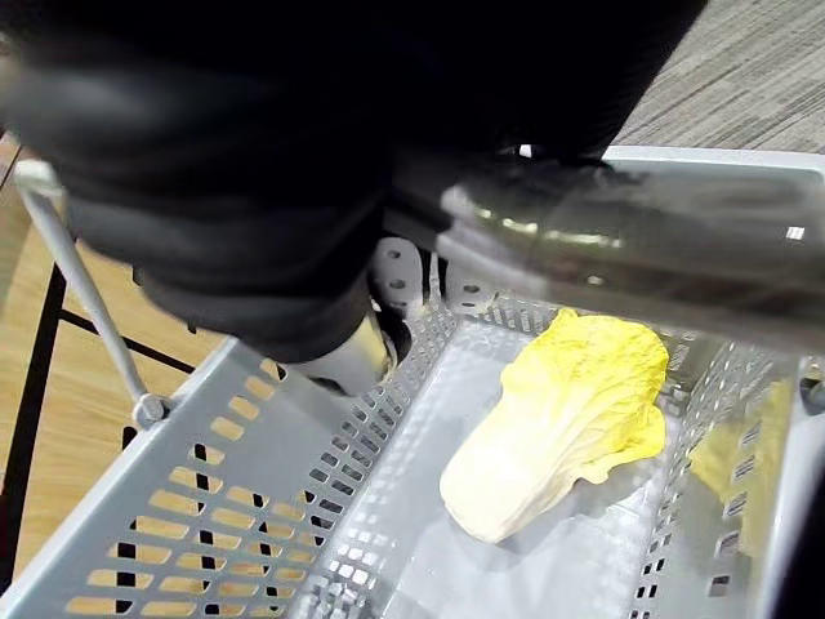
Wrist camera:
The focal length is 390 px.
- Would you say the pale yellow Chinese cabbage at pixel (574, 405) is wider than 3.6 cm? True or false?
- true
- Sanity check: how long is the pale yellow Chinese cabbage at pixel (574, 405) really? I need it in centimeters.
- 16.3 cm
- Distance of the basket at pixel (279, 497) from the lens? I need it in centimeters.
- 26.1 cm
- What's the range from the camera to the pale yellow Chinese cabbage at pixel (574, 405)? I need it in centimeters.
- 24.5 cm
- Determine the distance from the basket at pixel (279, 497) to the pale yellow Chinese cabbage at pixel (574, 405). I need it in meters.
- 0.202 m
